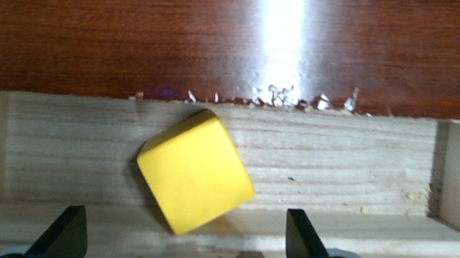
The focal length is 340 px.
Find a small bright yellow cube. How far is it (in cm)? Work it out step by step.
Pixel: (195, 171)
Opposite edges: (152, 194), (237, 149)
Apparent span = √((237 - 152)² + (194 - 149)²) = 96 px
True span ≈ 5.1 cm
Distance = focal length · true span / apparent span = 340 · 5.1 / 96 = 18.1 cm
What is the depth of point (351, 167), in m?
0.24
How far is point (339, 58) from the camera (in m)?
0.15
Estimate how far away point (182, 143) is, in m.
0.18
